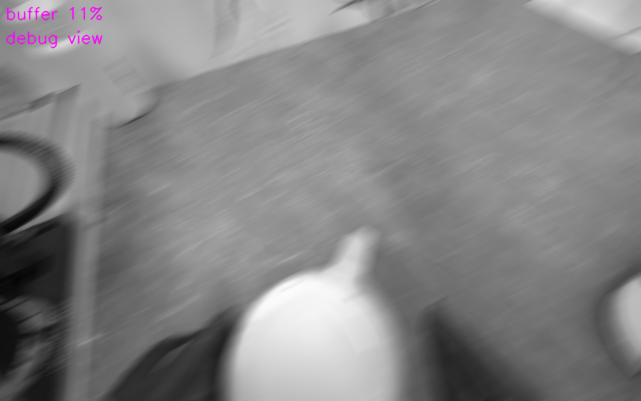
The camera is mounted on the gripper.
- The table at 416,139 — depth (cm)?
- 25.1 centimeters
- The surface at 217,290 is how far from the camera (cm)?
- 18.0 centimeters
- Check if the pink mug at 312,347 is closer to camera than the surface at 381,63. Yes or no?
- yes
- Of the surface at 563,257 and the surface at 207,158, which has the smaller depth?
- the surface at 563,257
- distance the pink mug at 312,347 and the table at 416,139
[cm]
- 23.0 centimeters
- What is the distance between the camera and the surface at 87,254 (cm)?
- 19.6 centimeters
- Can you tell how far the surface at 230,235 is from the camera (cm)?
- 20.2 centimeters
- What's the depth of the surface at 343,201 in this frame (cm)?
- 21.5 centimeters
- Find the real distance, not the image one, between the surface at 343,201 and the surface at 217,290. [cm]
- 12.6 centimeters
